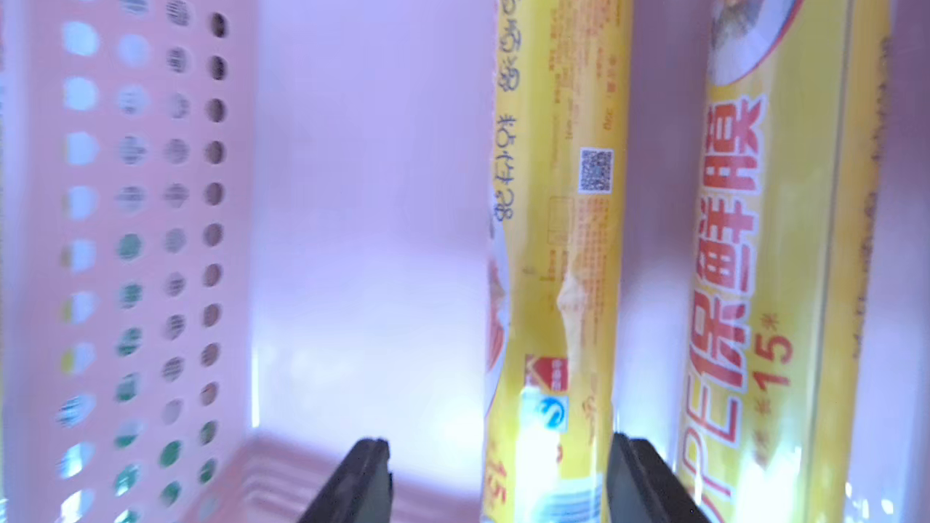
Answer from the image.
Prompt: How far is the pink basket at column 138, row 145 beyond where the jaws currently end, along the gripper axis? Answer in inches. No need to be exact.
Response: About 3 in.

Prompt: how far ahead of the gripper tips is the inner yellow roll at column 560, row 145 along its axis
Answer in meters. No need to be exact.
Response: About 0.06 m.

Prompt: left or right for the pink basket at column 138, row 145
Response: Left.

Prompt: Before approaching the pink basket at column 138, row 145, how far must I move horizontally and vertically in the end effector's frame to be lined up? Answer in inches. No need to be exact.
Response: 5 in to the left, then 1 in up.

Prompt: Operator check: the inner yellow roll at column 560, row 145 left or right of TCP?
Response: Right.

